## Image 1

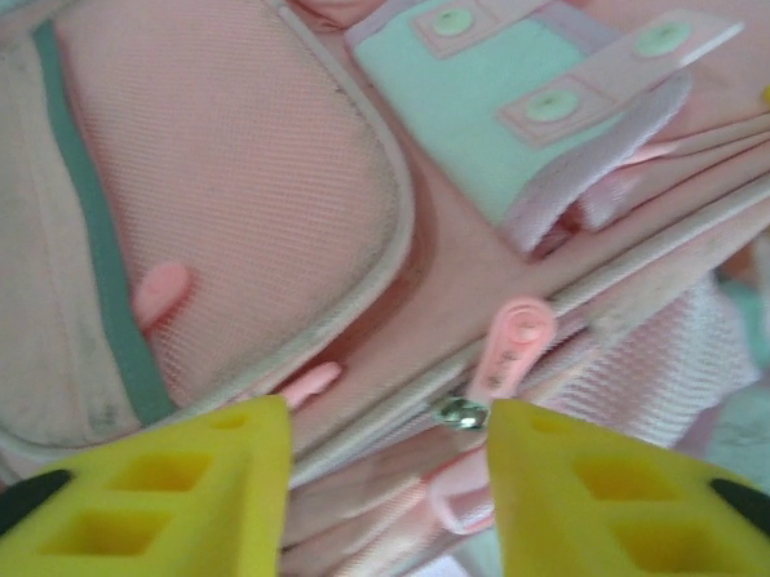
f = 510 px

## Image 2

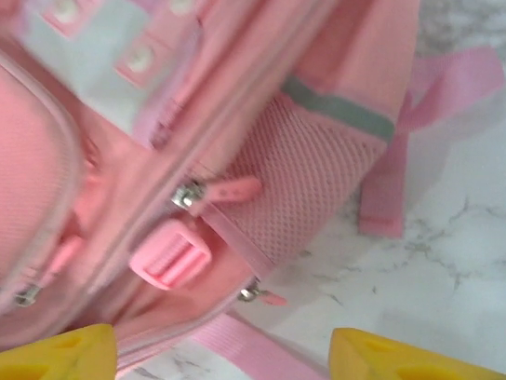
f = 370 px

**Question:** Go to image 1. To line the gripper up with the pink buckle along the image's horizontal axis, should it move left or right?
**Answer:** Right

